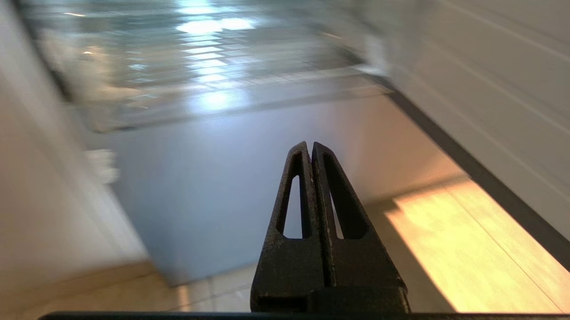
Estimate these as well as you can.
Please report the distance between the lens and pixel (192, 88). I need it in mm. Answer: The z-distance from the camera to pixel (192, 88) is 570mm.
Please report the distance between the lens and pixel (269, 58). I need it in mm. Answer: The z-distance from the camera to pixel (269, 58) is 602mm.
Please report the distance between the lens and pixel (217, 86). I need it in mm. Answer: The z-distance from the camera to pixel (217, 86) is 577mm.
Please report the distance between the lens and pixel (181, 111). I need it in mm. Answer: The z-distance from the camera to pixel (181, 111) is 562mm.
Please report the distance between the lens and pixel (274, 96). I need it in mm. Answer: The z-distance from the camera to pixel (274, 96) is 596mm.
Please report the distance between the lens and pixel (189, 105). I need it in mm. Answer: The z-distance from the camera to pixel (189, 105) is 560mm.
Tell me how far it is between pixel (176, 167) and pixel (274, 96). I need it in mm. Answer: The distance of pixel (176, 167) from pixel (274, 96) is about 253mm.
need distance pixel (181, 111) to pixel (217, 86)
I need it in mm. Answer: distance from pixel (181, 111) to pixel (217, 86) is roughly 85mm
